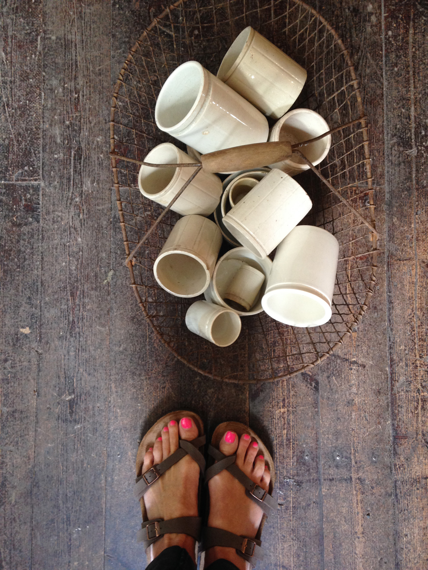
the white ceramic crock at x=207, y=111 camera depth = 497 mm
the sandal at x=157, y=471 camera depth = 656 mm
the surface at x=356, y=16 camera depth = 648 mm
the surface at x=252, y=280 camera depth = 590 mm
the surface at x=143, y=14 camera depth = 652 mm
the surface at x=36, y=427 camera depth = 664 mm
